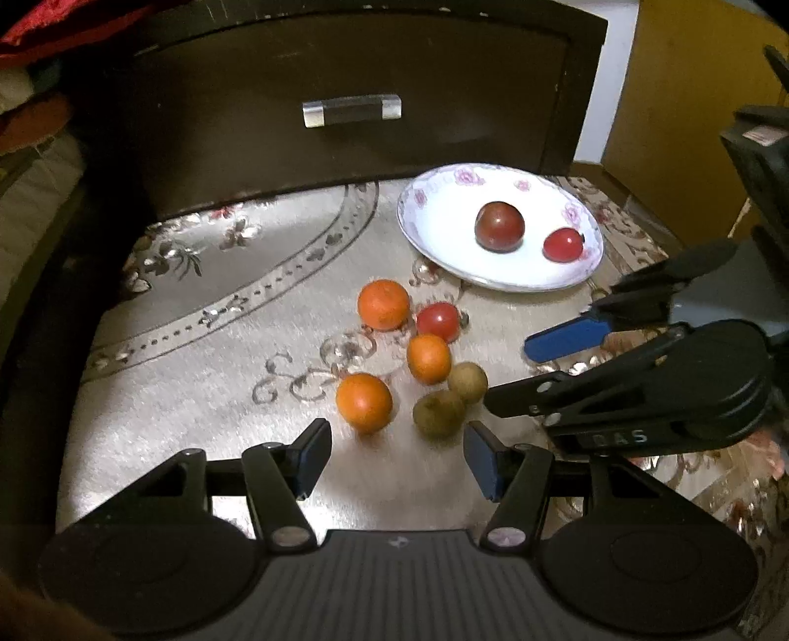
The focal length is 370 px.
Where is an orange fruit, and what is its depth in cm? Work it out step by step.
Location: (384, 305)
Opposite edges: (357, 305), (409, 305)
Size in pixels = 409 − 357 = 52 px
Actual size ≈ 3.5 cm
Depth = focal length × actual size / size in pixels = 370 × 3.5 / 52 = 24.9 cm
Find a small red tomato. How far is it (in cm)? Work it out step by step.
Location: (439, 319)
Opposite edges: (418, 313), (459, 327)
Size in pixels = √((459 − 418)² + (327 − 313)²) = 43 px
Actual size ≈ 2.9 cm
Depth = focal length × actual size / size in pixels = 370 × 2.9 / 43 = 25.0 cm
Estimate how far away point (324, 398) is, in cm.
22.3
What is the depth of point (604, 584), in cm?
4.2
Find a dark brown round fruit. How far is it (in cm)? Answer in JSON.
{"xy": [499, 226], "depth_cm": 27.4}
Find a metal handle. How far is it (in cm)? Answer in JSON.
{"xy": [374, 105], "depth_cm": 28.2}
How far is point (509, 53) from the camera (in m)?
0.267
